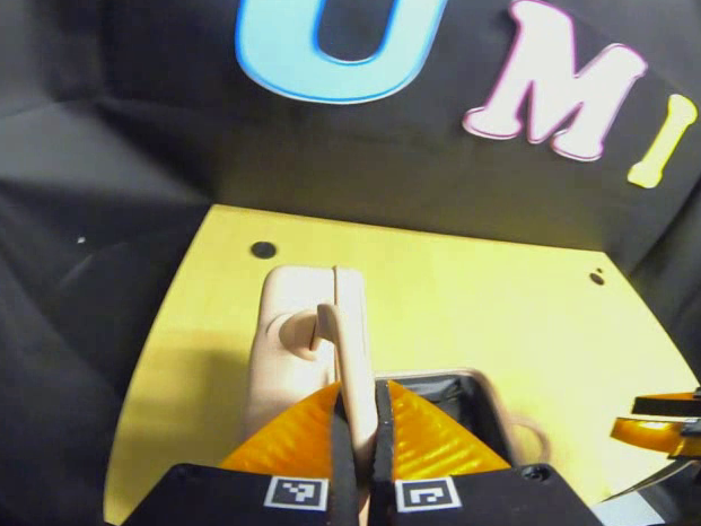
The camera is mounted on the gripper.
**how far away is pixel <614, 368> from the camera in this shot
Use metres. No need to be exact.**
~0.60 metres

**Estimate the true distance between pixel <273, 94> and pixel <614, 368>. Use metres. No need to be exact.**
~0.89 metres

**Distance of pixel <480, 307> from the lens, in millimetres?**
~692 millimetres

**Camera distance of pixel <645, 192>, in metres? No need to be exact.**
~0.73 metres

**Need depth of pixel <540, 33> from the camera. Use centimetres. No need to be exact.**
~42 centimetres

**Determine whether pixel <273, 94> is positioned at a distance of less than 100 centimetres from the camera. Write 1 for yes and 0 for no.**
1

